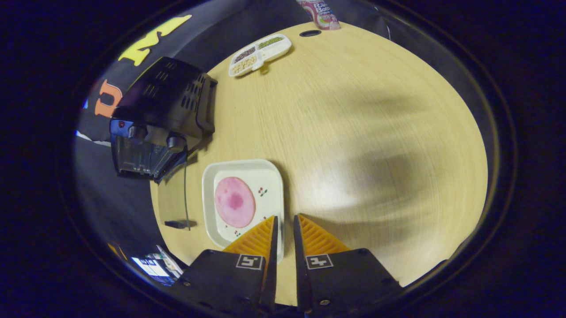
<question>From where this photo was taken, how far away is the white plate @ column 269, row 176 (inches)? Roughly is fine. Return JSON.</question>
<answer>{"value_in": 6}</answer>
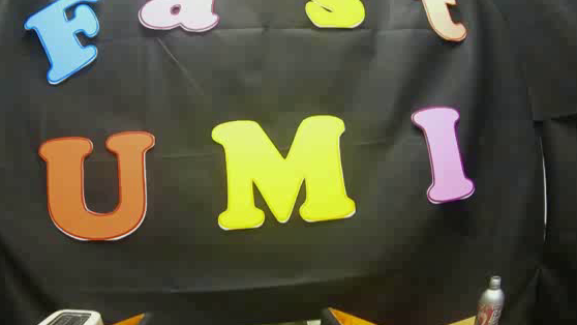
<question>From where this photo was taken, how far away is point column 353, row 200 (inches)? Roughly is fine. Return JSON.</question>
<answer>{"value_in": 30}</answer>
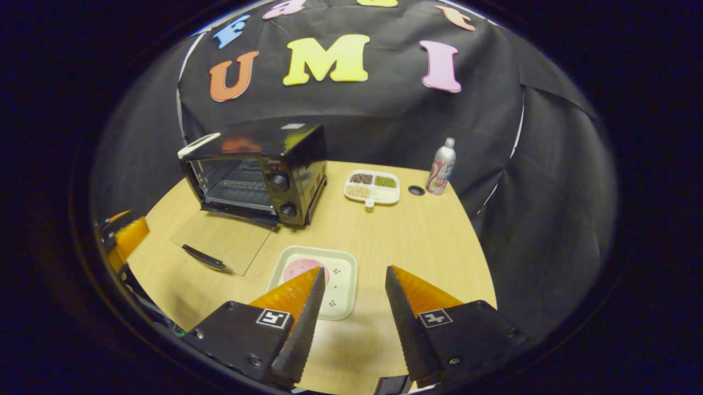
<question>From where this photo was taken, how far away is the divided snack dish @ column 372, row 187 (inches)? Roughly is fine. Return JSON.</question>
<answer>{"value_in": 19}</answer>
